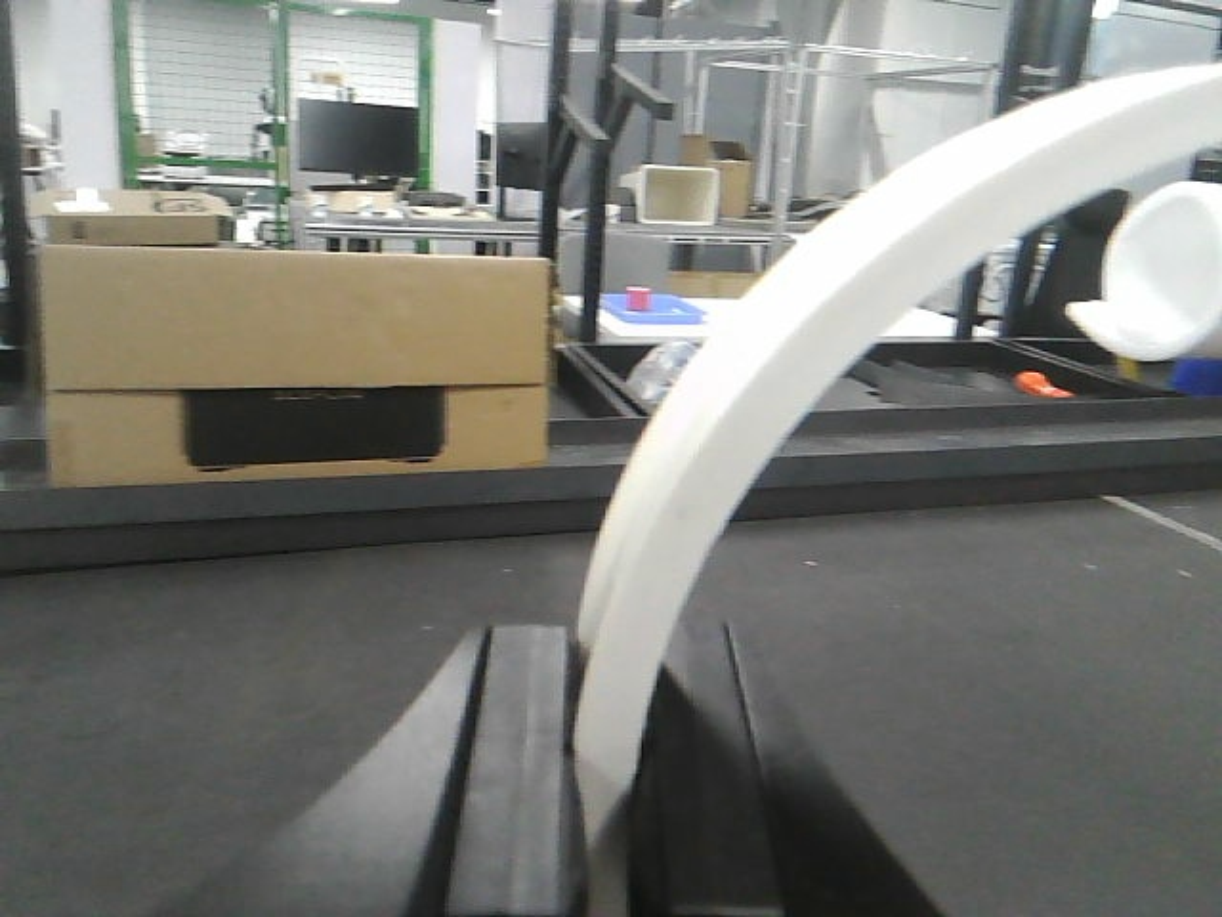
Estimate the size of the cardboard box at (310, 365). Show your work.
Real span ≈ 46.8 cm
Edges: (44, 365), (547, 365)
Span in the image = 547 - 44 = 503 px
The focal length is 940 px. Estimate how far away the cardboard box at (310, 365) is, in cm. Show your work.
Distance from the camera = focal length · real span / span in the image = 940 · 46.8 / 503 = 87.5 cm
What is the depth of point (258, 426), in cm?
93.6
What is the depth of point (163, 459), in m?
0.916
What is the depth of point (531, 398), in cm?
100.9
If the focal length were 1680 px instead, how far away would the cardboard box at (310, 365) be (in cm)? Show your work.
Distance from the camera = focal length · real span / span in the image = 1680 · 46.8 / 503 = 156.3 cm
